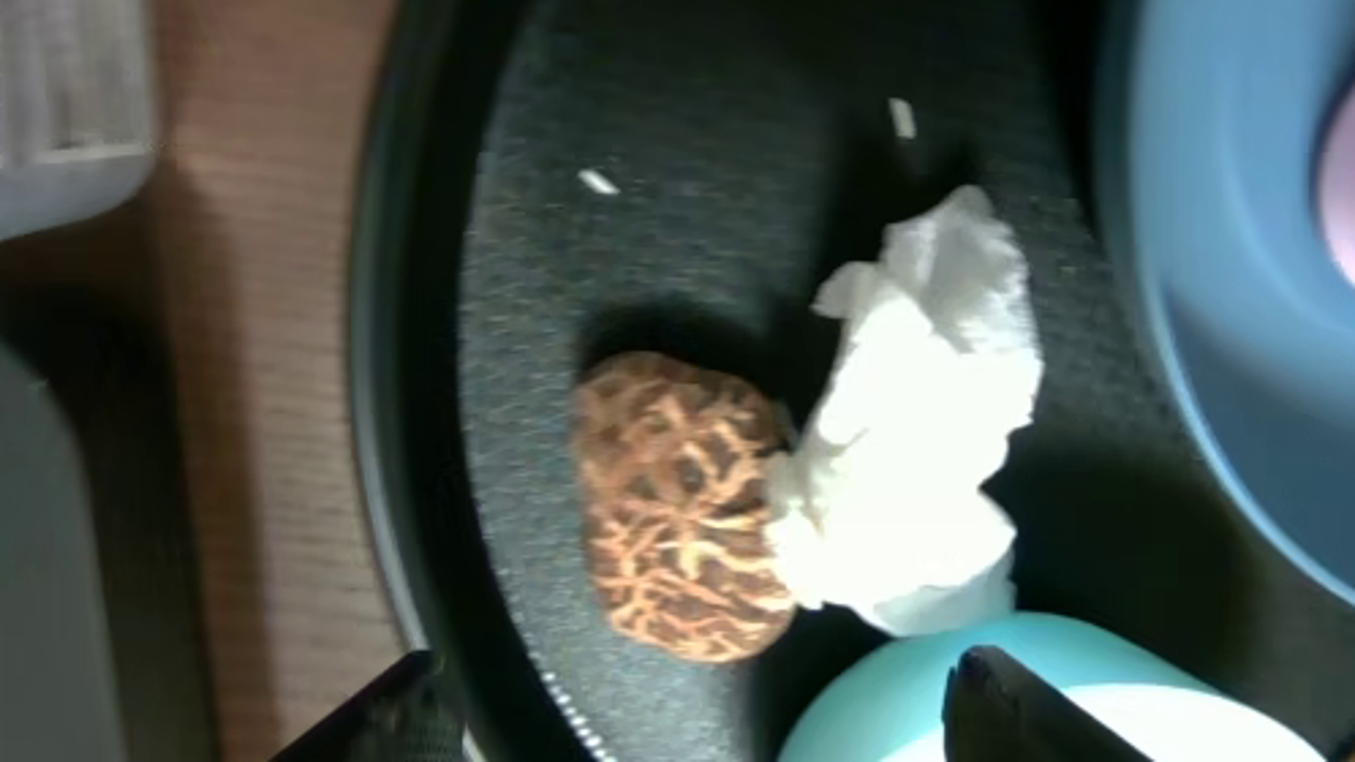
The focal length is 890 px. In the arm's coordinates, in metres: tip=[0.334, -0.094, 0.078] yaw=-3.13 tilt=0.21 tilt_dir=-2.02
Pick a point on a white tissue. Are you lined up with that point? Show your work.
White tissue: at (891, 534)
Going straight down, the gripper lands at: (667, 486)
Offset right in the image: about 0.037 m
Offset up in the image: about -0.004 m
Image right, in the arm's axes = (cos(yaw), sin(yaw)) = (cos(-3.13), sin(-3.13)) = (-1.000, -0.012)
Image up, in the arm's axes = (-sin(yaw), cos(yaw)) = (0.012, -1.000)
Move = offset right * image right + offset up * image up = 0.037 * (-1.000, -0.012) + (-0.004) * (0.012, -1.000) = (-0.037, 0.004) m
Goal = tip + move = (0.334, -0.094) + (-0.037, 0.004) = (0.297, -0.090) m
Distance to move = sqrt((-0.037)^2 + 0.004^2) = 0.037 m
Lined up (within 0.02 m)? 0.037 >= 0.02, so no
